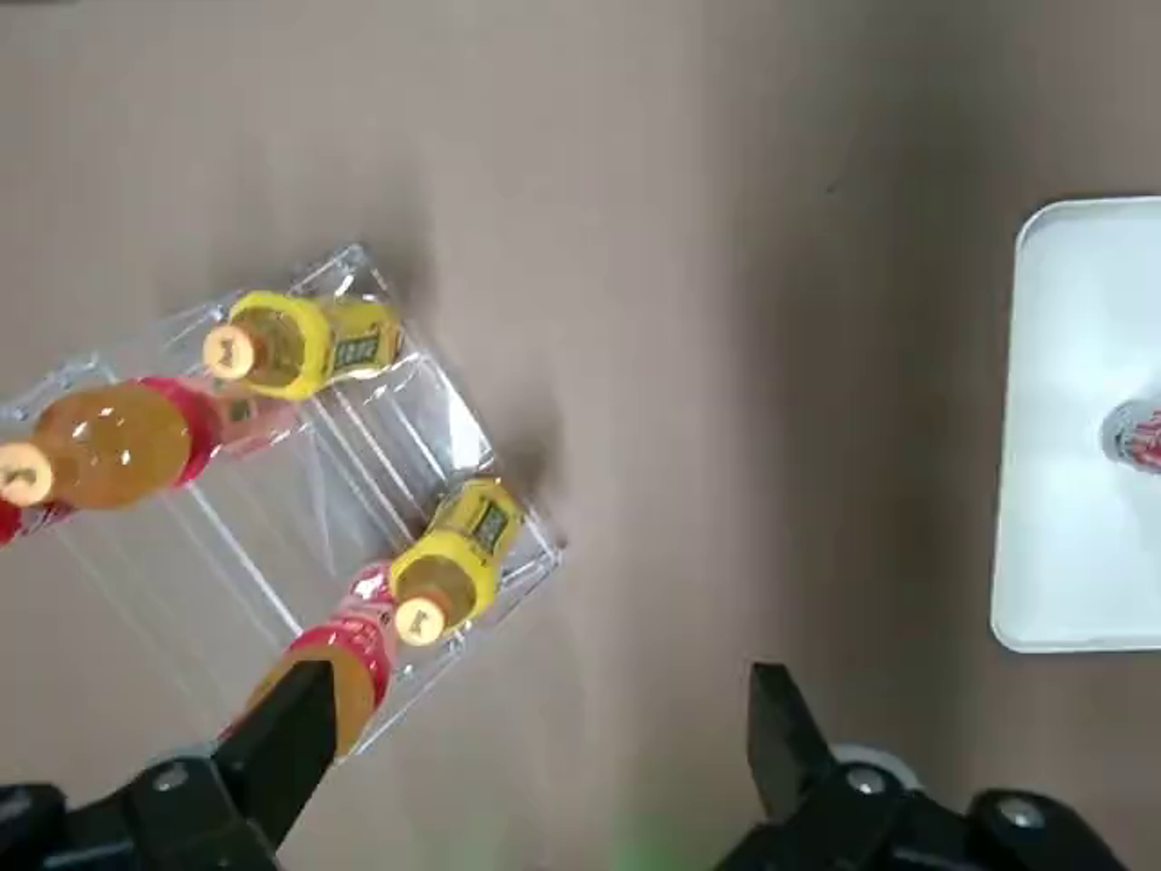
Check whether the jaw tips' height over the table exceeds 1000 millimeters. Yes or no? No
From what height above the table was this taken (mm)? 583 millimeters
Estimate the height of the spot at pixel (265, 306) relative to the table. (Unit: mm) 172 millimeters
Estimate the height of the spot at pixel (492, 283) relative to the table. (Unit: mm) 0 millimeters
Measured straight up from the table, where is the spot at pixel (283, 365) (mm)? 188 millimeters
